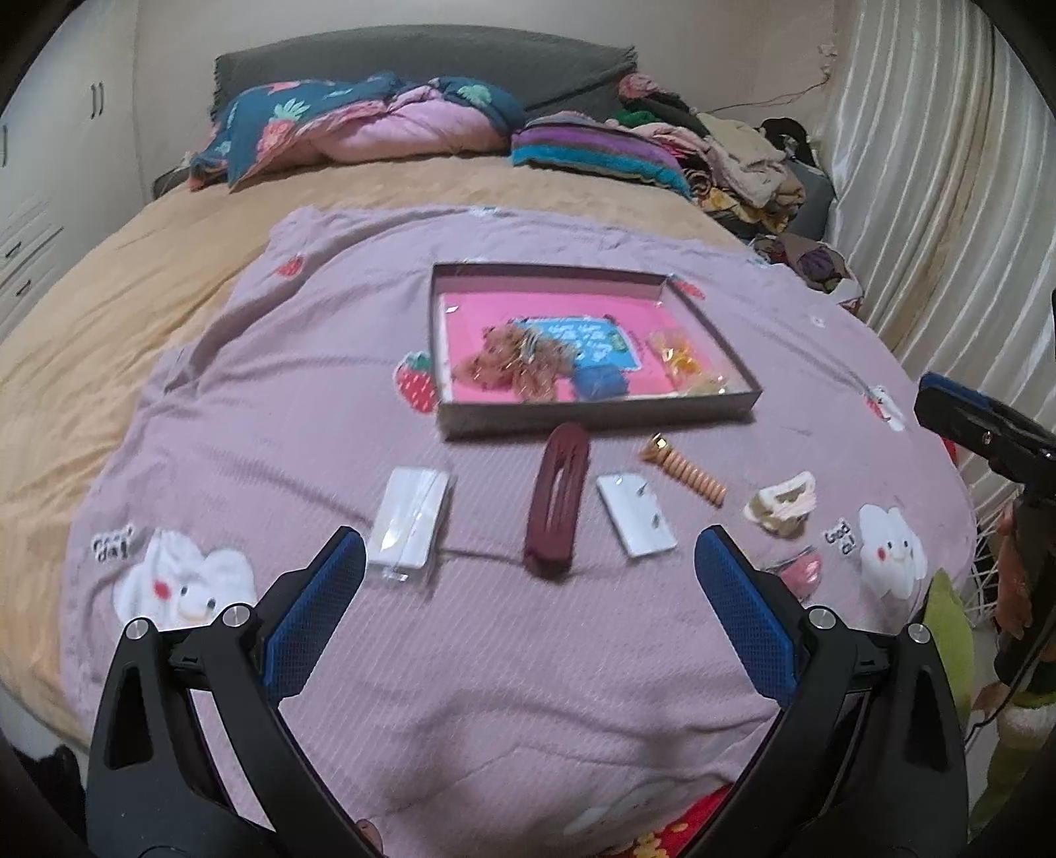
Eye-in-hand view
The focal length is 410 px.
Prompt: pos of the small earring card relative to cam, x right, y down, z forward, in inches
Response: (3.0, 2.4, 10.5)

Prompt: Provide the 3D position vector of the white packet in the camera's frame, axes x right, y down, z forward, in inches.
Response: (-2.8, 2.2, 9.2)

